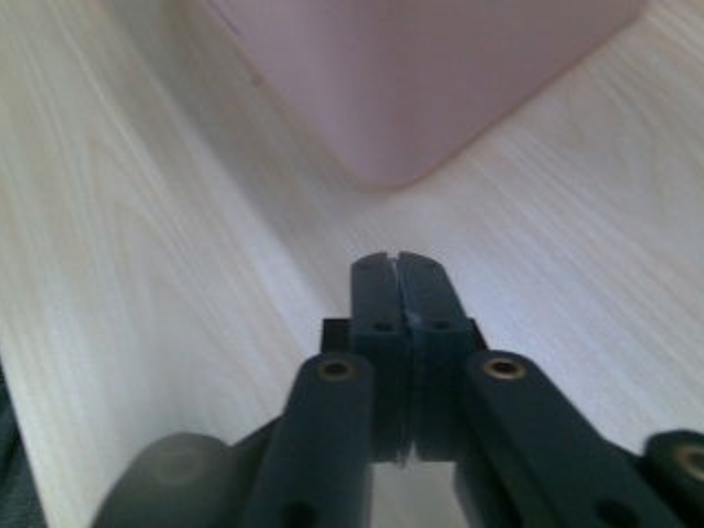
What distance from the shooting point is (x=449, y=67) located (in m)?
0.136

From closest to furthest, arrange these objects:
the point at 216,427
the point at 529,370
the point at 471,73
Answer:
the point at 529,370, the point at 471,73, the point at 216,427

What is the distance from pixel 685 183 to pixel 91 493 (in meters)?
0.234

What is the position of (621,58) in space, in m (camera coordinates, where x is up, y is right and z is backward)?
(0.080, 0.105, -0.185)

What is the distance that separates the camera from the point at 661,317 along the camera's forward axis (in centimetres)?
15.3

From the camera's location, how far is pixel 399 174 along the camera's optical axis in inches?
6.92

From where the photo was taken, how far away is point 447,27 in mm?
121

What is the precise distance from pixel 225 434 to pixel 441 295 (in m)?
0.111

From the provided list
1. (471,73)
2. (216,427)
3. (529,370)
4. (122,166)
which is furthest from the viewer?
(122,166)

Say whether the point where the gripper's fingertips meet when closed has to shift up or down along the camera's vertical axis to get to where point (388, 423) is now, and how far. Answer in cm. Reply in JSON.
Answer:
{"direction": "down", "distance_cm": 2.1}

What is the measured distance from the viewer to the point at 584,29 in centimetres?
17.1

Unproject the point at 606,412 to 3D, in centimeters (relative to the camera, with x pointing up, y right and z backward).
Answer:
(-4.6, 7.9, -14.8)

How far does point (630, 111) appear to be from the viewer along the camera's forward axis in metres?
0.178

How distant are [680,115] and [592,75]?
0.113 feet

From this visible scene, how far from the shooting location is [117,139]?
0.220m

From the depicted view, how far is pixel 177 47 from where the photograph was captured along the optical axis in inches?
9.13

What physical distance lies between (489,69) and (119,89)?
0.580 feet

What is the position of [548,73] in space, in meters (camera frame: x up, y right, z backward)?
(0.073, 0.075, -0.181)

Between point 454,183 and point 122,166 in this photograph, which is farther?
point 122,166

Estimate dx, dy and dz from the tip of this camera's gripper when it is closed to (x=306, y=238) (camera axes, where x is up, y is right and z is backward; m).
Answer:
(0.016, -0.026, -0.074)

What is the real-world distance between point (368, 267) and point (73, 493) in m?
0.144

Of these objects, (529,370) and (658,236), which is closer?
(529,370)

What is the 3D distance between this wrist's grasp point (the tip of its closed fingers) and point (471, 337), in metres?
0.034

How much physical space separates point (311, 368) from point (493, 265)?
11.3cm

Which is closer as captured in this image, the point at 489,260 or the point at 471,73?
the point at 471,73

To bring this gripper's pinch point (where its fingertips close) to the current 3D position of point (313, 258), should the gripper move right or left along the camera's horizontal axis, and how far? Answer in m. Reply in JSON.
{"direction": "left", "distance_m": 0.023}

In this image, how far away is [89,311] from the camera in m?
0.192
